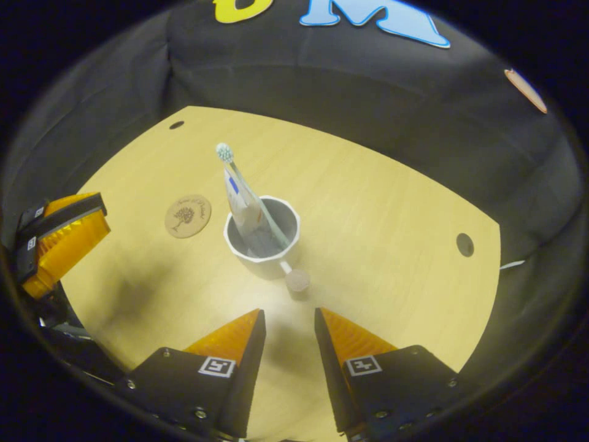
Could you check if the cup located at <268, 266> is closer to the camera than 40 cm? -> Yes.
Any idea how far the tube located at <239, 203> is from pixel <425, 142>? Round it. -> 44 cm.
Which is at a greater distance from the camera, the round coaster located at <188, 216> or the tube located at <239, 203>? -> The round coaster.
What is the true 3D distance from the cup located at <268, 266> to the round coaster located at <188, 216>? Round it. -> 22 cm.
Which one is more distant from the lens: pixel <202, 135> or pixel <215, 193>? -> Pixel <202, 135>.
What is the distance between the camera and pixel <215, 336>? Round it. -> 9 cm.
